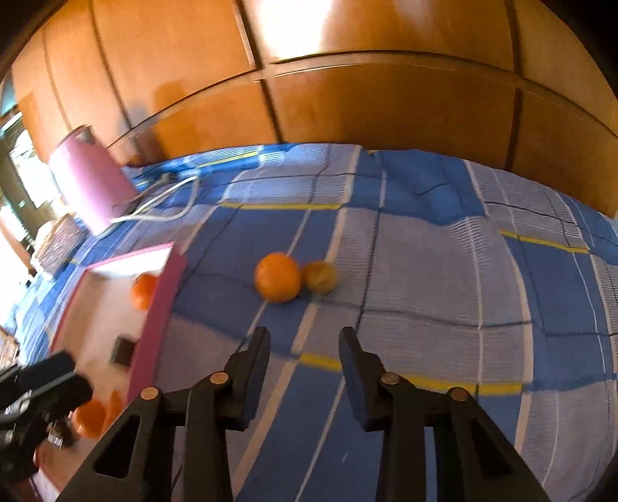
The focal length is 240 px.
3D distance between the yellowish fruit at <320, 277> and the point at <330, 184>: 0.135m
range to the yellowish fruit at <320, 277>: 0.172m
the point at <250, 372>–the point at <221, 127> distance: 0.430m
